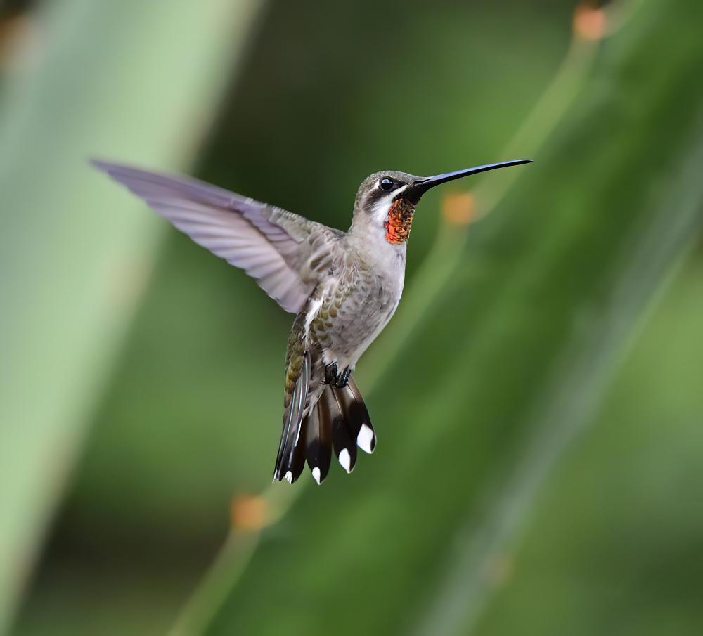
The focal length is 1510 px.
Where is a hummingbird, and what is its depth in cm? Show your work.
Pixel: (309, 289)
Endpoints: (267, 204), (372, 450)
Size in pixels = √((372 − 267)² + (450 − 204)²) = 267 px
Real size ≈ 7.1 cm
Distance from the camera = focal length × real size ÷ size in pixels = 1510 × 7.1 ÷ 267 = 40.2 cm
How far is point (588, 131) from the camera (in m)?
0.407
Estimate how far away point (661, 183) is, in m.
0.415
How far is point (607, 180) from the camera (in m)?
0.413
